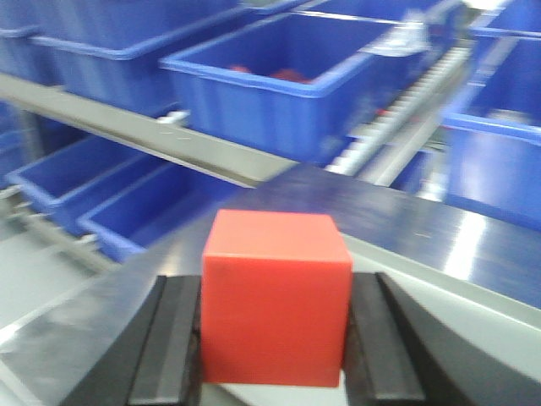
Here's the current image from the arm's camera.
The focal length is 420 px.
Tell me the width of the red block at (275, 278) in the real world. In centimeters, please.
3.5 centimeters
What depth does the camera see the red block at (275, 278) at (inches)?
3.8 inches
